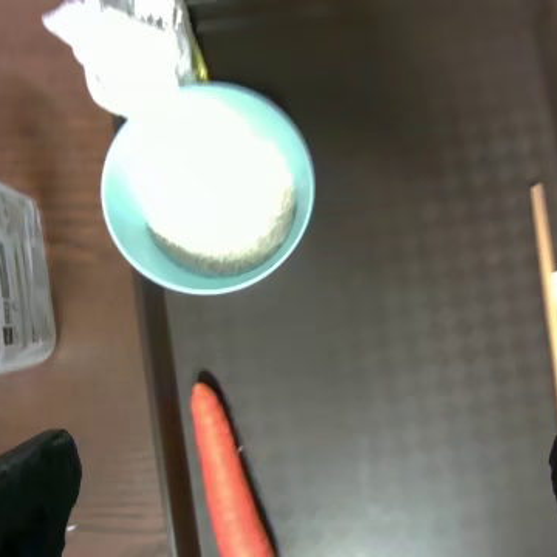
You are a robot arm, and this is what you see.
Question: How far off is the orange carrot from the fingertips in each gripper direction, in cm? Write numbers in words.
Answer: Left: five centimetres, then down: nineteen centimetres, then forward: thirteen centimetres.

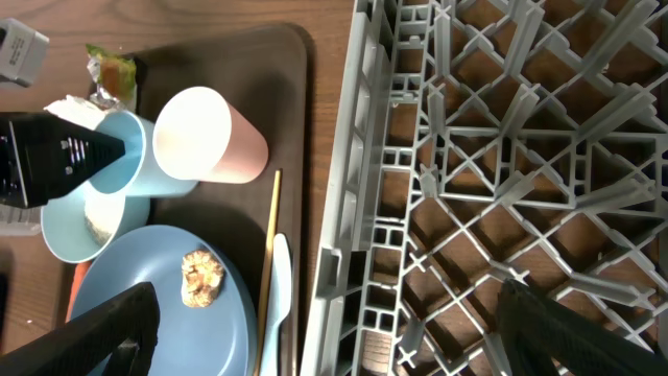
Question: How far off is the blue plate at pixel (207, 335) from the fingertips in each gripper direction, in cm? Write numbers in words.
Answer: Left: twelve centimetres, then down: twenty centimetres, then forward: seventeen centimetres.

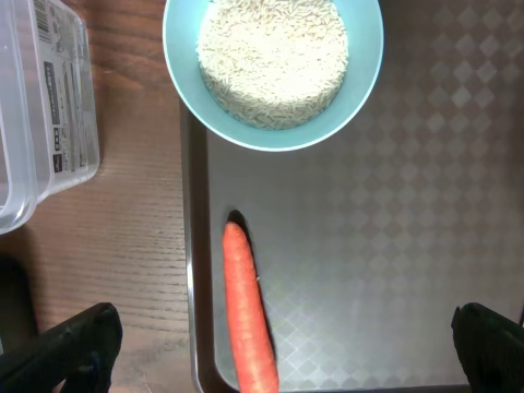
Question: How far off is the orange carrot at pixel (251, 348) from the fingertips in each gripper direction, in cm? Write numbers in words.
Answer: Left: three centimetres, then down: thirteen centimetres, then forward: eleven centimetres.

